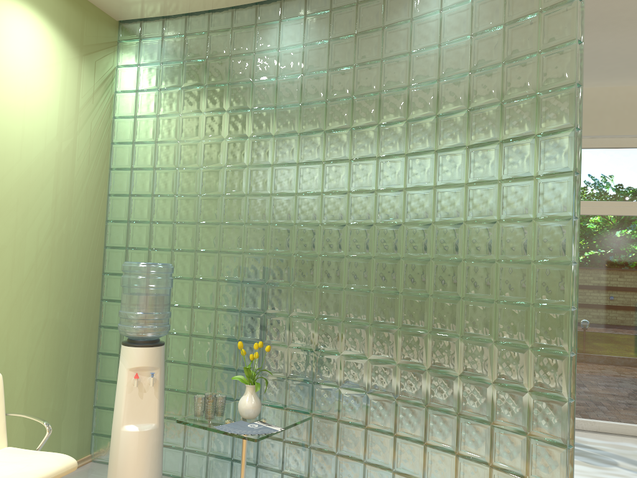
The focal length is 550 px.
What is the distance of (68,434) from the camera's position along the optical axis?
3.90 meters

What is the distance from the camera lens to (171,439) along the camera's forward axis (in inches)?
154

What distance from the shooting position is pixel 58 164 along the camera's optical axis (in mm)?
3719

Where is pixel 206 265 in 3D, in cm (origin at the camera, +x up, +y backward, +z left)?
(-19, -390, 79)

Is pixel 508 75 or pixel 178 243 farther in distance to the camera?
pixel 178 243

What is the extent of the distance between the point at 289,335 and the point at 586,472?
2741 mm

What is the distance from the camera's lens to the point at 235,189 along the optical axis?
151 inches

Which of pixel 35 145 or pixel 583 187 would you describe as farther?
pixel 583 187

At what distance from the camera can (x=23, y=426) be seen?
3.50 m

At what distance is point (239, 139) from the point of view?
152 inches

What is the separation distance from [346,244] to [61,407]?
2.30 metres

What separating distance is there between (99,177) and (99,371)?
146 centimetres

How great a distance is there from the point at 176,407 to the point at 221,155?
1815mm

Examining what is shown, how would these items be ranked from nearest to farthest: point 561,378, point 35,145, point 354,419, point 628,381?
point 561,378
point 354,419
point 35,145
point 628,381

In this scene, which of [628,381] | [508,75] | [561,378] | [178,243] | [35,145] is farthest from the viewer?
[628,381]

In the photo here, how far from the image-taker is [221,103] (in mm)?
3938

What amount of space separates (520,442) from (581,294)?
3.63 m

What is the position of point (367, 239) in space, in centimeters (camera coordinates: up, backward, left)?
(0, -331, -30)

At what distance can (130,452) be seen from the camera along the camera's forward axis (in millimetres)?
3173

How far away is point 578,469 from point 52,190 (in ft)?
14.8

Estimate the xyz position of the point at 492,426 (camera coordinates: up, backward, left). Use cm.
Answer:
(-91, -269, -85)

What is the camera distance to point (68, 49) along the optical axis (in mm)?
3768

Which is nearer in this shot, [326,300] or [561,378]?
[561,378]
